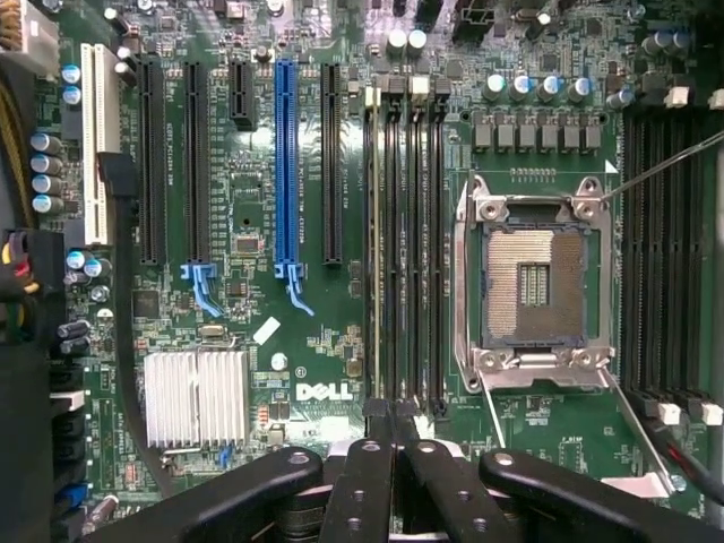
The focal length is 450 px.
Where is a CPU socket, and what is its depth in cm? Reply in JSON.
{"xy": [531, 282], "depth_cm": 21.1}
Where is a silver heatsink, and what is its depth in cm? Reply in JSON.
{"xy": [195, 396], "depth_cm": 20.1}
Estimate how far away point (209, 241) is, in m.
0.206
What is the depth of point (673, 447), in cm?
19.4
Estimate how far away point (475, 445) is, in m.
0.213
